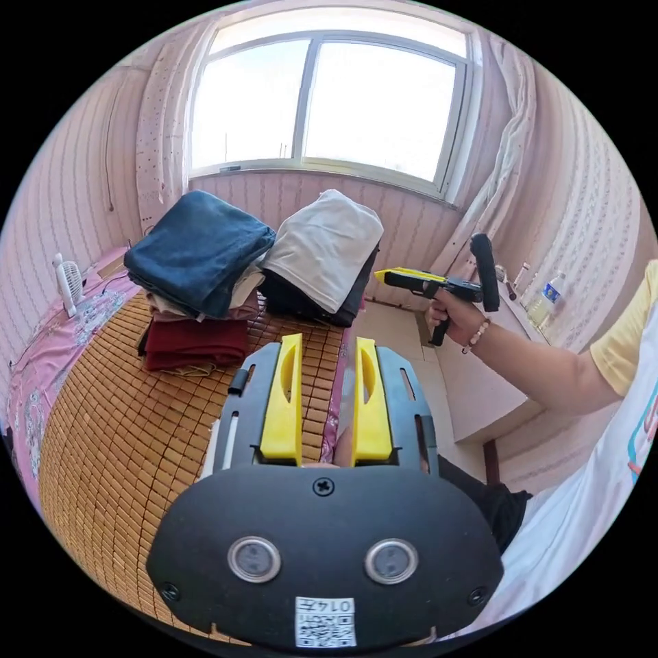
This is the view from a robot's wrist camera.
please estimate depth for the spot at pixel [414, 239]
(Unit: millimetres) 1233 millimetres
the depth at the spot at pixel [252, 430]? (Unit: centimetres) 6.5 centimetres
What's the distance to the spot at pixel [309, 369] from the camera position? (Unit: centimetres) 36.9 centimetres
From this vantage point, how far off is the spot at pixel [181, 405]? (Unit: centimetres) 27.6 centimetres
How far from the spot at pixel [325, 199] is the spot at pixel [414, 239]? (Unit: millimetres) 1148 millimetres
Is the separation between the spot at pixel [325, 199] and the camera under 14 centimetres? no
